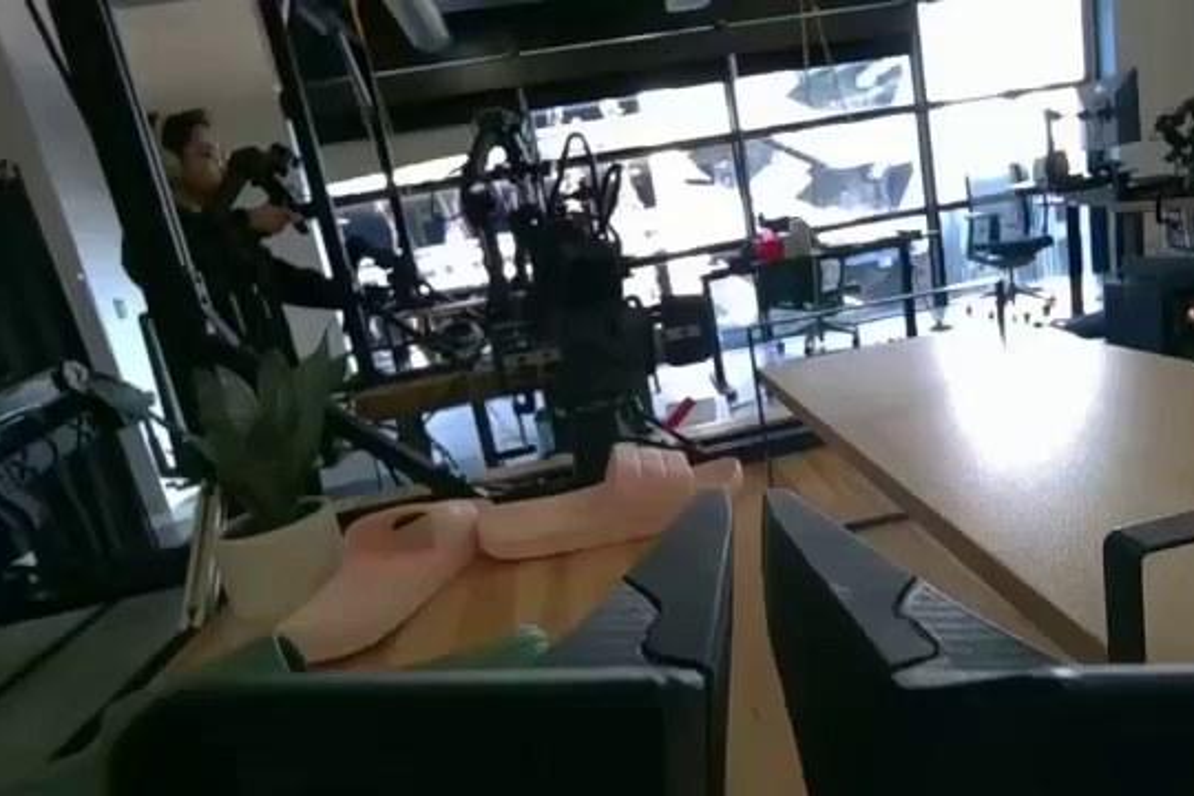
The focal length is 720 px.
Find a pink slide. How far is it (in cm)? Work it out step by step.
Pixel: (615, 511)
Opposite edges: (480, 521), (738, 470)
Apparent size = √((738 − 480)² + (521 − 470)²) = 263 px
Physical size ≈ 24.4 cm
Depth = focal length × physical size ÷ apparent size = 720 × 24.4 ÷ 263 = 66.8 cm
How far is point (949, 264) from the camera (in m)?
4.830
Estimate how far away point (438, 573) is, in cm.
59.7
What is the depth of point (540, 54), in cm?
432.8
